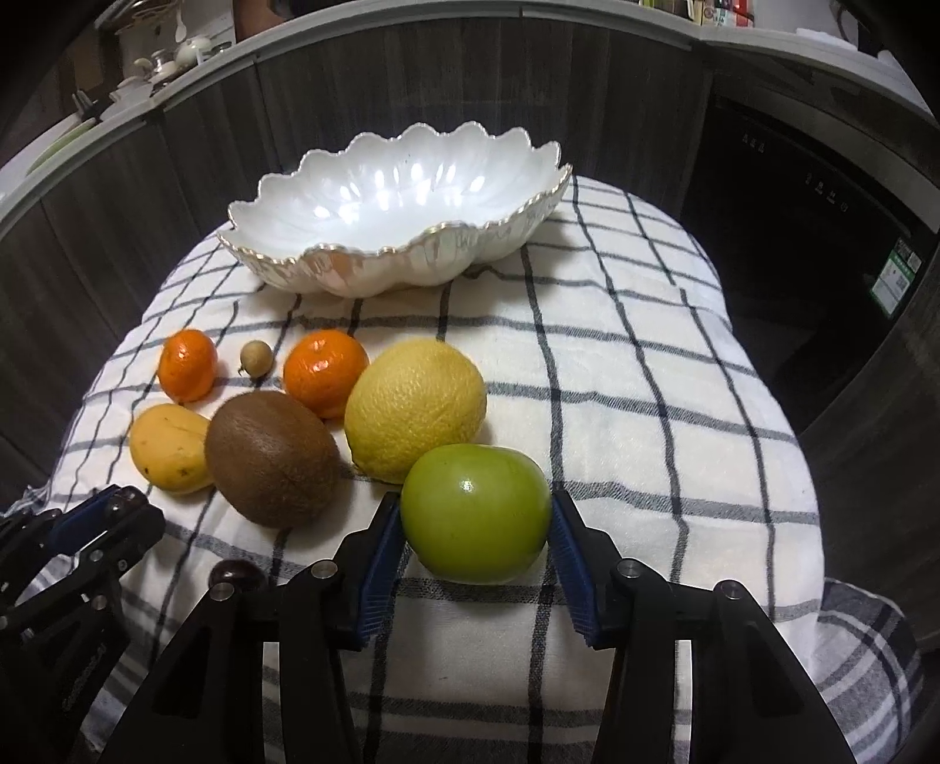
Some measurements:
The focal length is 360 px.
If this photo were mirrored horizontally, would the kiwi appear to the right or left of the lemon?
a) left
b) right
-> b
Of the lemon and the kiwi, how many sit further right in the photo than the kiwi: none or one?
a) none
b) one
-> b
